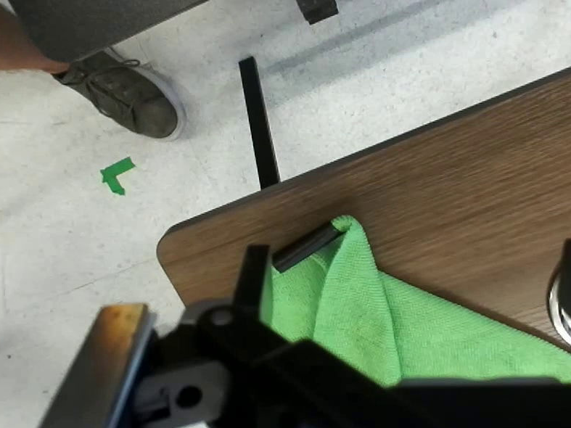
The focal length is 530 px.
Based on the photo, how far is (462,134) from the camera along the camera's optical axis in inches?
12.56

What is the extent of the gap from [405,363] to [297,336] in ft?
0.263

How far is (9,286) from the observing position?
4.044 feet

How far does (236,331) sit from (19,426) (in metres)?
1.509

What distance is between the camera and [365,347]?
0.377 m

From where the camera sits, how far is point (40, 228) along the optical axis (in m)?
1.173

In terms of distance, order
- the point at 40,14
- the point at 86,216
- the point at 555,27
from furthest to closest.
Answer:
the point at 86,216 → the point at 555,27 → the point at 40,14

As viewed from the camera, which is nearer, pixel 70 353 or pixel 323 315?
pixel 323 315

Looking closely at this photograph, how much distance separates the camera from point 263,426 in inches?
3.82

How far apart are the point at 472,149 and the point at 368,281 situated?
112mm

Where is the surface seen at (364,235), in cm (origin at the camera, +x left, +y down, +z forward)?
(-5.2, 1.4, 34.7)

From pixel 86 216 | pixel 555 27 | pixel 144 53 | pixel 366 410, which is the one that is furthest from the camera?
pixel 86 216

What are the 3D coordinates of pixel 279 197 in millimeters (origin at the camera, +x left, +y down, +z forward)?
(3, -11, 349)

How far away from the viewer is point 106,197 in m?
1.131

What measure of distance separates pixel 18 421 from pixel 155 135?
0.849 metres

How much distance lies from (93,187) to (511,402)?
1126mm

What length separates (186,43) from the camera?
1.007 metres

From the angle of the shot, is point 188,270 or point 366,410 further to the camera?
point 188,270

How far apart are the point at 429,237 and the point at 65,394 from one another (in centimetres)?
28.4

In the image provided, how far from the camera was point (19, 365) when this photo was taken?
4.298 feet

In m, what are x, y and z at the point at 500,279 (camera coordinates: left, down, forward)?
(-0.145, 0.044, 0.350)

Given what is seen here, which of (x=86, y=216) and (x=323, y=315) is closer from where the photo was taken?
(x=323, y=315)

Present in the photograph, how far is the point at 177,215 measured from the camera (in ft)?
3.710
